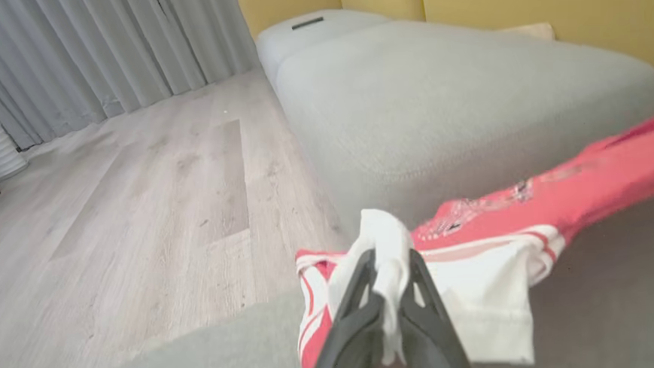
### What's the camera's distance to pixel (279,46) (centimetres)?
170.4 centimetres.

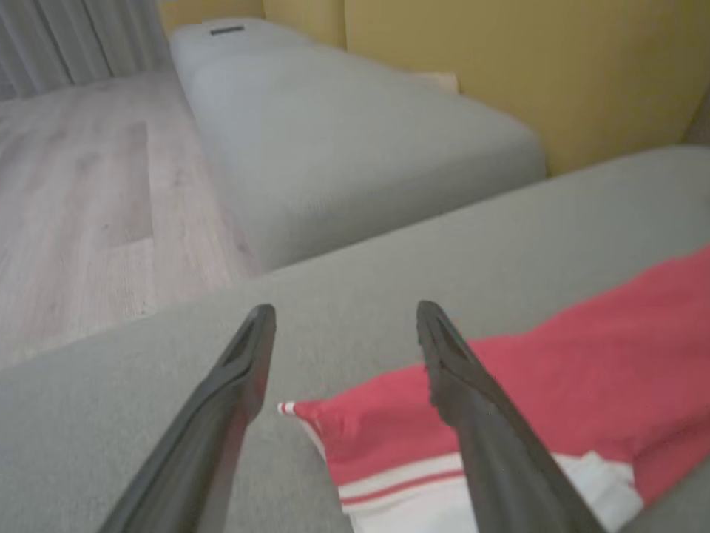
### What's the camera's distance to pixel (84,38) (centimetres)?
264.7 centimetres.

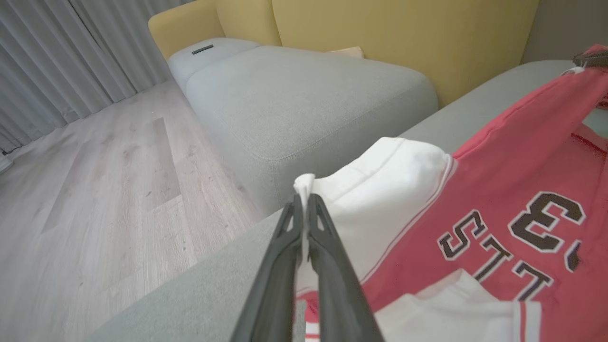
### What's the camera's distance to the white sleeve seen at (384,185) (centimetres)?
14.6 centimetres.

